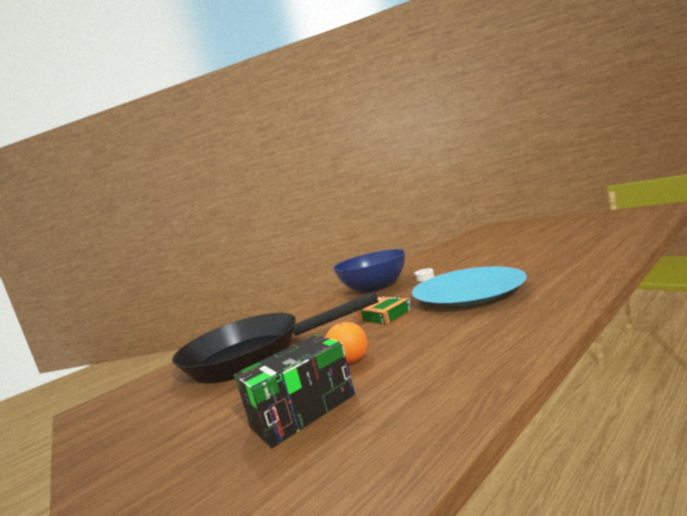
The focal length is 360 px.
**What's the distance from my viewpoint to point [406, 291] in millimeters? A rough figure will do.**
Around 882 millimeters

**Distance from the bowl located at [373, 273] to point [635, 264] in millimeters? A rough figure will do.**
Around 525 millimeters

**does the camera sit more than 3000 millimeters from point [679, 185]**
No

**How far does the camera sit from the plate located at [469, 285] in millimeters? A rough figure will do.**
Around 796 millimeters

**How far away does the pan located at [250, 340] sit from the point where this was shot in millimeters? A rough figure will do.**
Around 801 millimeters

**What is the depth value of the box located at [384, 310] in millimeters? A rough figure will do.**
Around 703 millimeters

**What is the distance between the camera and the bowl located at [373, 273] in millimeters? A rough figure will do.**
Around 895 millimeters

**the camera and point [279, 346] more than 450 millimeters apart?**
Yes

